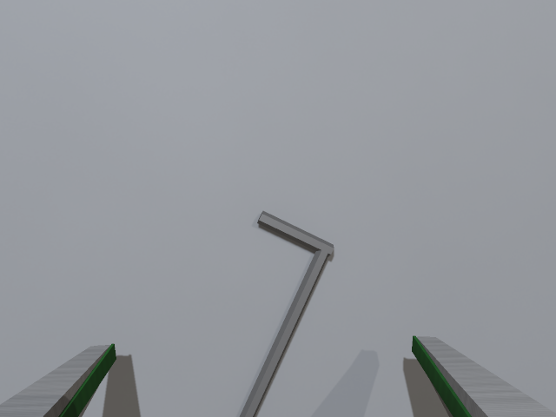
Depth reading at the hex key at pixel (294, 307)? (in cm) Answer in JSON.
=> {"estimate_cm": 11.4}
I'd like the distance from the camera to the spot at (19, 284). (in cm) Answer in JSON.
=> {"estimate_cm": 10.7}
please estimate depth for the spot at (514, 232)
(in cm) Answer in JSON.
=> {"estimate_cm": 12.8}
